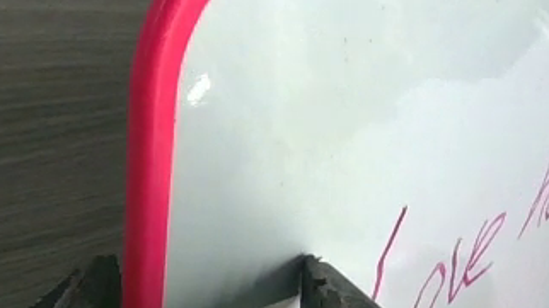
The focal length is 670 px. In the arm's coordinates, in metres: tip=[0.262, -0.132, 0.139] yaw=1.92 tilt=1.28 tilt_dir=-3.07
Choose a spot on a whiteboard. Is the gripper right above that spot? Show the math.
Whiteboard: at (410, 101)
Spot straight below the gripper: (208, 272)
Offset right in the image ≈ 0.033 m
Offset up in the image ≈ 0.040 m
Image right, in the arm's axes = (cos(yaw), sin(yaw)) = (cos(1.92), sin(1.92)) = (-0.342, 0.940)
Image up, in the arm's axes = (-sin(yaw), cos(yaw)) = (-0.940, -0.342)
Move = offset right × image right + offset up × image up = 0.033 × (-0.342, 0.940) + 0.040 × (-0.940, -0.342) = (-0.049, 0.017) m
New position = tip + move = (0.262, -0.132) + (-0.049, 0.017) = (0.213, -0.115) m
Distance to move = √((-0.049)² + 0.017²) = 0.052 m
Lined up (within 0.02 m)? 0.052 ≥ 0.02, so no
